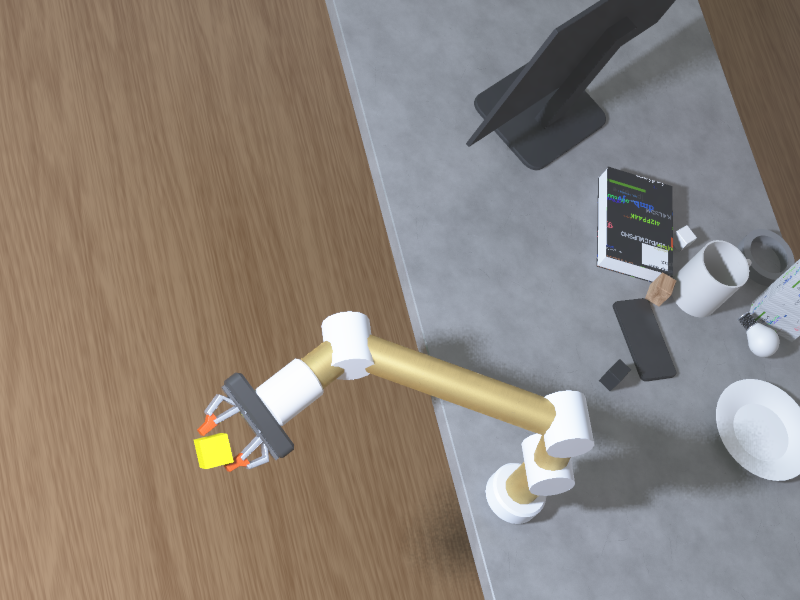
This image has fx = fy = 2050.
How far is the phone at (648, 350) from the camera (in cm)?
352.1
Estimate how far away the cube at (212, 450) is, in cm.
285.8
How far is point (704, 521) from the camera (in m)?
3.292
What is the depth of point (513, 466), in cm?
315.4
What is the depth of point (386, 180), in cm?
337.1
